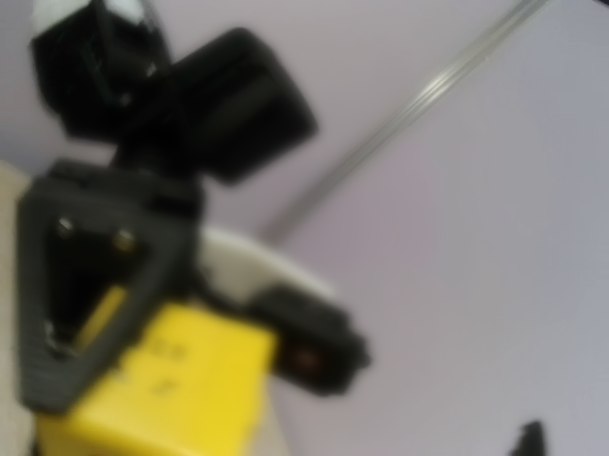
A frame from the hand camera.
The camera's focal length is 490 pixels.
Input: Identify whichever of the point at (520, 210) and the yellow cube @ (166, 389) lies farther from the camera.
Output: the point at (520, 210)
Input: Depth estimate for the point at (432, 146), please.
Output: roughly 35.7 inches
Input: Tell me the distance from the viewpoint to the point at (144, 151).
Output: roughly 9.7 inches
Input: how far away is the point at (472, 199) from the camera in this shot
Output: roughly 31.7 inches
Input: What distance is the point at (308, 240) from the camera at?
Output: roughly 39.5 inches
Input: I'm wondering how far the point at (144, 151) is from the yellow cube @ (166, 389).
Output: roughly 5.9 inches
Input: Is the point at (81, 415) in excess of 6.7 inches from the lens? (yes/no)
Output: no
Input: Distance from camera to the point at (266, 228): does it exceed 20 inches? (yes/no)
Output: yes
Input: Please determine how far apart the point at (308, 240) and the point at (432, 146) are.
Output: roughly 12.3 inches
